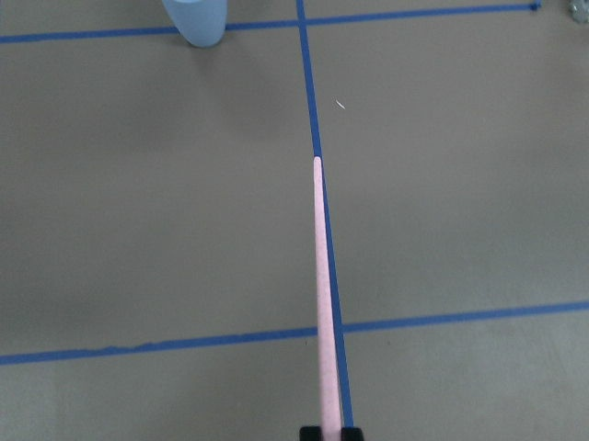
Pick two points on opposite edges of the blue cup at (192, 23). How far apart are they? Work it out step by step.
True size ≈ 6.1 cm
Edge pixels: (174, 23), (225, 23)
Size in pixels = 225 - 174 = 51 px
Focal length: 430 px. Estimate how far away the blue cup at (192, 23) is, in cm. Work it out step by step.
Depth = focal length × true size / size in pixels = 430 × 6.1 / 51 = 51.4 cm
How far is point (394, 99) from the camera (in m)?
0.55
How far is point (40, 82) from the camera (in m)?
0.53
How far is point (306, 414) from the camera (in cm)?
47.0
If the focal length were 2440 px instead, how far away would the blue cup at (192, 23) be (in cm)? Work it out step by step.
Depth = focal length × true size / size in pixels = 2440 × 6.1 / 51 = 291.8 cm
